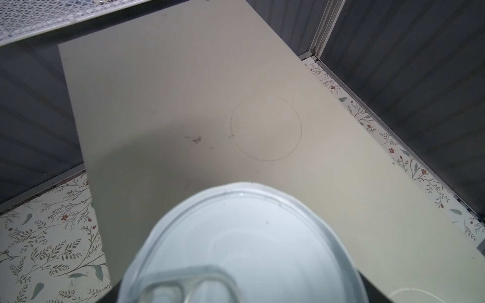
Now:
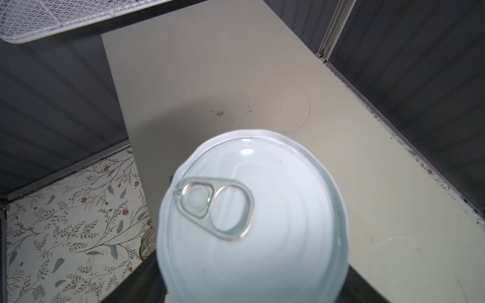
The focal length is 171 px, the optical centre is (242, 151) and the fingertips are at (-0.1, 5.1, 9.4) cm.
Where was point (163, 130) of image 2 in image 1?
[128, 162]
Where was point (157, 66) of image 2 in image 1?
[123, 82]
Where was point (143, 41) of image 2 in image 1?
[107, 52]
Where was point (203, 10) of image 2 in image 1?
[180, 14]
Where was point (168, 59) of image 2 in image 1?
[136, 73]
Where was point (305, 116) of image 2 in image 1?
[295, 138]
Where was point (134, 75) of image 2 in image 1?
[94, 94]
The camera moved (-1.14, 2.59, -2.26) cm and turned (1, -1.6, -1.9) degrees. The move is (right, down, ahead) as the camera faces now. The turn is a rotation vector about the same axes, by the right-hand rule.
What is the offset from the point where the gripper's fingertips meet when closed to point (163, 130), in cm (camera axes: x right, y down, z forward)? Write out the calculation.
Same point in image 1: (128, 162)
Lens distortion: small
Without the rotation = (128, 162) rotated by (-1, 1.6, 1.9) degrees = (134, 161)
Disparity in y = 161 - 130 = 31 px
Pixels from centre = 161 - 151 = 10 px
Depth = (focal length * move down - pixels from centre * move ahead) / disparity = (171 * 2.59 - 10 * (-2.26)) / 31 = (442.89 - (-22.6)) / 31 = 465.49 / 31 = 15.0 cm
Right of the camera: about -7.0 cm
Down from the camera: about -1.7 cm
From the fingertips = (right, down, depth) - fingertips = (-7.0, -1.7, 15.0) - (-0.1, 5.1, 9.4) = (-6.9, -6.8, 5.6) cm
Between the fingers? no
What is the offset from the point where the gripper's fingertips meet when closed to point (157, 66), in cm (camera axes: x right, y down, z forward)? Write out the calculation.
Same point in image 1: (123, 82)
Lens distortion: small
Without the rotation = (123, 82) rotated by (-1, 1.6, 1.9) degrees = (133, 83)
Disparity in x = 133 - 157 = -24 px
Pixels from centre = 133 - 242 = -109 px
Depth = (focal length * move right - pixels from centre * move ahead) / disparity = (171 * (-1.14) - (-109) * (-2.26)) / (-24) = (-194.94 - 246.34) / (-24) = -441.28 / (-24) = 18.4 cm
Right of the camera: about -9.2 cm
Down from the camera: about -8.6 cm
From the fingertips = (right, down, depth) - fingertips = (-9.2, -8.6, 18.4) - (-0.1, 5.1, 9.4) = (-9.1, -13.7, 9.0) cm
Between the fingers? no
